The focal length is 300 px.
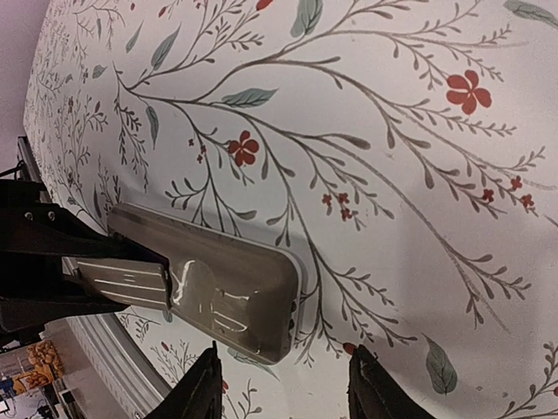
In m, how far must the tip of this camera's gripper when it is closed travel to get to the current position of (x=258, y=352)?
0.014

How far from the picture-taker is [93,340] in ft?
0.886

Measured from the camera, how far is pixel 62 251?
0.398 ft

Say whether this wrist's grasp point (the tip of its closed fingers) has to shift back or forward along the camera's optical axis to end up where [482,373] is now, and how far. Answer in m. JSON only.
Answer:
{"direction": "back", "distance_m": 0.017}

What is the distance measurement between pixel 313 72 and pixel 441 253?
7.7 centimetres

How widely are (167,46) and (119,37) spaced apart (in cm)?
7.5

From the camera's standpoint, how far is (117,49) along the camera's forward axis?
0.179 metres

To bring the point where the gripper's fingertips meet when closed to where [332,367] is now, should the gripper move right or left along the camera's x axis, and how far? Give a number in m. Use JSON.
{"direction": "right", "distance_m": 0.020}

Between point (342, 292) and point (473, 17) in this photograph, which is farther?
point (342, 292)

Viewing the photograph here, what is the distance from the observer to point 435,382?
8.7 centimetres

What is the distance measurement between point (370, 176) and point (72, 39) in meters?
0.354

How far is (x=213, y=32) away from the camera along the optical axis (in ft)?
0.413

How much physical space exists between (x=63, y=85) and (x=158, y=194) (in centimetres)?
24.4

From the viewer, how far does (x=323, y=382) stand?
0.371ft

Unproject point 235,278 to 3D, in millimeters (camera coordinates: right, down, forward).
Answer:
(-16, 26, 105)

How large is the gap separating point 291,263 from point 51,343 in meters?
0.705

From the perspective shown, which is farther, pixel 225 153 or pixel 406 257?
pixel 225 153

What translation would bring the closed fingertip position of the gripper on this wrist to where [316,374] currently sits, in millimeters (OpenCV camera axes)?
(15, 20, 21)

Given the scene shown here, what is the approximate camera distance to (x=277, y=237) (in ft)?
0.387

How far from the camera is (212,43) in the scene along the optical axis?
0.127 m

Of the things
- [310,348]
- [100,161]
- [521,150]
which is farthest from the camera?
[100,161]

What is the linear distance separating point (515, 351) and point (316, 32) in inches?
5.30

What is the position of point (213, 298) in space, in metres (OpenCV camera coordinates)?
(-0.026, 0.035, 0.109)

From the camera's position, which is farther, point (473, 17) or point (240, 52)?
point (240, 52)

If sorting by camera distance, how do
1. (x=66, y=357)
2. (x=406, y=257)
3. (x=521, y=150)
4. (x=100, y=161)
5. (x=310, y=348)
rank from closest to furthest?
(x=521, y=150), (x=406, y=257), (x=310, y=348), (x=100, y=161), (x=66, y=357)

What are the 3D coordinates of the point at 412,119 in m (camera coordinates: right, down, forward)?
(0.042, -0.028, 0.085)

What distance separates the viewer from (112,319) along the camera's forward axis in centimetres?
23.6
